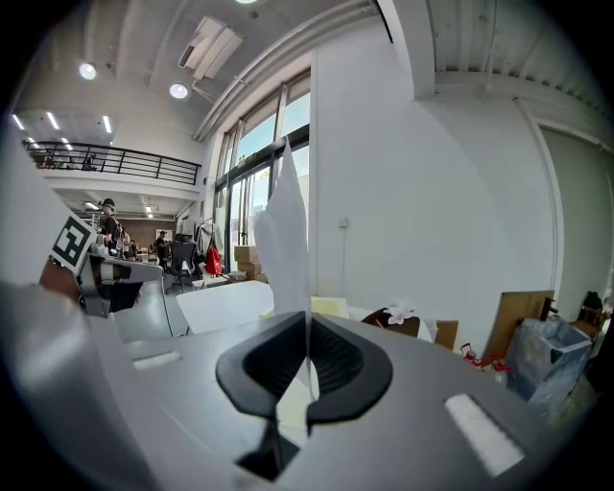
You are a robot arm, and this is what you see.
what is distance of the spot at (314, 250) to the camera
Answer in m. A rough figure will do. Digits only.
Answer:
1.4
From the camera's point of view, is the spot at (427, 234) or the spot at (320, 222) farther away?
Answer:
spot at (320, 222)
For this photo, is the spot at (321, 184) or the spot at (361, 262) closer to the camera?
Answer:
spot at (361, 262)
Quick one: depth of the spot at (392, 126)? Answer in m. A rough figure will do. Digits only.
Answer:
1.0
